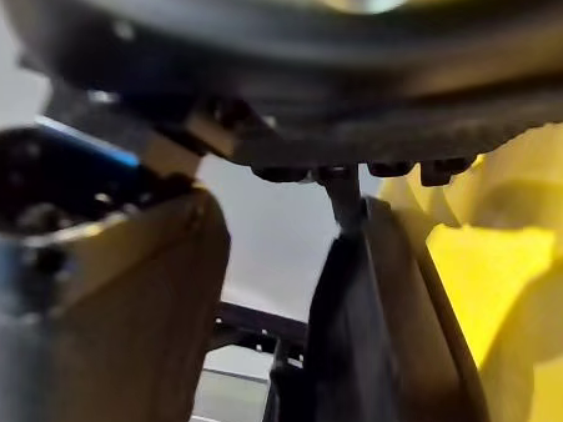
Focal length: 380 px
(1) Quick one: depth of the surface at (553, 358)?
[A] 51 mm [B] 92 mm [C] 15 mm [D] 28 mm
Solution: B
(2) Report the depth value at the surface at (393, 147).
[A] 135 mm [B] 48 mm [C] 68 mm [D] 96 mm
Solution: C
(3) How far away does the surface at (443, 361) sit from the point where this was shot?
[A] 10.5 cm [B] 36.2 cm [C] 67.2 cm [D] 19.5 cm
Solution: A
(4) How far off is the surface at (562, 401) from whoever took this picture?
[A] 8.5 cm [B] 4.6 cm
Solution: A
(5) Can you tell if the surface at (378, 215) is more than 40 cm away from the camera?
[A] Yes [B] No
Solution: B
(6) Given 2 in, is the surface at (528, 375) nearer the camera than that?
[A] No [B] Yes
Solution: A
